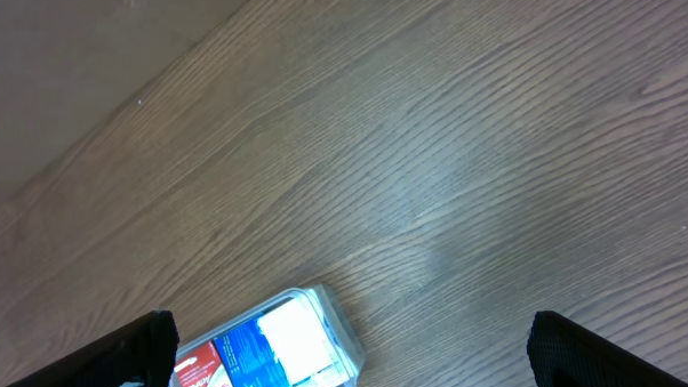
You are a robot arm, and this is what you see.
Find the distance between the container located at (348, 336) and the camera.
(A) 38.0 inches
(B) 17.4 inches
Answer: B
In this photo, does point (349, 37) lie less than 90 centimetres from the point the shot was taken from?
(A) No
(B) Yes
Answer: B
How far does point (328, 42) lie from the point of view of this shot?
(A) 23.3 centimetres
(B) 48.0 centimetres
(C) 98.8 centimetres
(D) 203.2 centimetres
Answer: B
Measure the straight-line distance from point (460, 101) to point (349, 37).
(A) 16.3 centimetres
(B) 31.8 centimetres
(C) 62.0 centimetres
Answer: A
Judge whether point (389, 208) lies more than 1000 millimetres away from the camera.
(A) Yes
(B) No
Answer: B
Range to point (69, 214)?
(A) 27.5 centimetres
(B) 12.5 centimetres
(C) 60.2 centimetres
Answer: C
